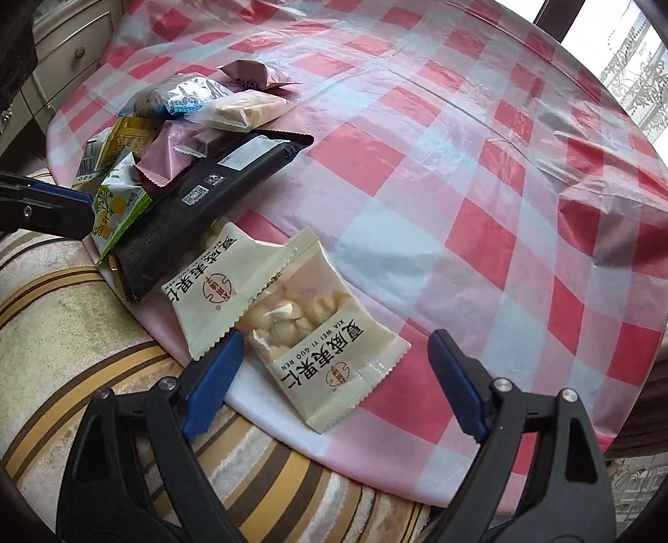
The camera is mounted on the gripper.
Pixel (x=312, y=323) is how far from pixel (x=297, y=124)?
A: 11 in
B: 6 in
B
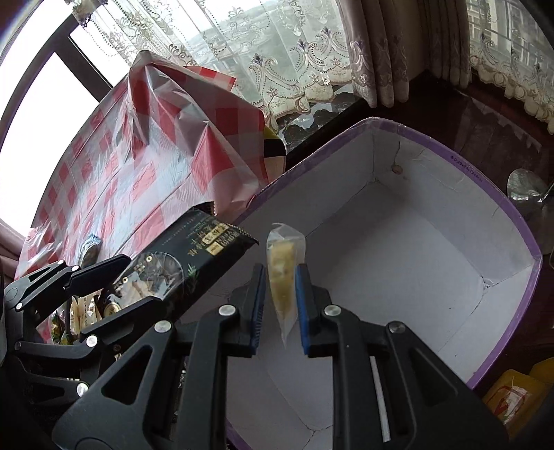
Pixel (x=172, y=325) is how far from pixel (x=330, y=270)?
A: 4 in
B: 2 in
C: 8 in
C
